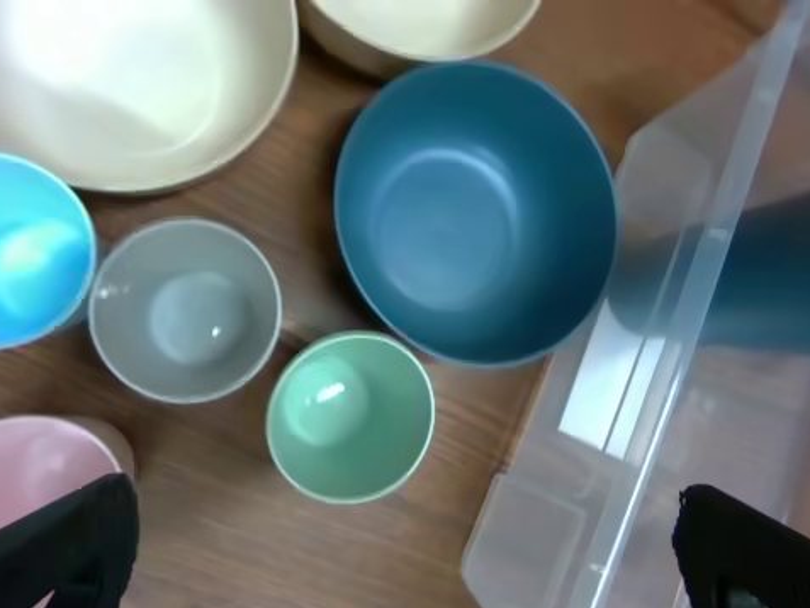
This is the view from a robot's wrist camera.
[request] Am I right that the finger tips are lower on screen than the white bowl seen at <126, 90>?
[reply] Yes.
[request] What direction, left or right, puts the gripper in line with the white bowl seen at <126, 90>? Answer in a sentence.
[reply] In this image, the white bowl seen at <126, 90> sits on the gripper's left.
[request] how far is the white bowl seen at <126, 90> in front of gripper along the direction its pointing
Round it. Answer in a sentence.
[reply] Along the tool axis, the white bowl seen at <126, 90> sits beyond the tool tip by 10 in.
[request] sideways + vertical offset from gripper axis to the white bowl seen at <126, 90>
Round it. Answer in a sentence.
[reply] Move the gripper 6 in to the left and 2 in up.
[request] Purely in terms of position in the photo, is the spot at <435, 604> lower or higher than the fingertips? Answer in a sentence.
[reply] The spot at <435, 604> is lower in the photo.
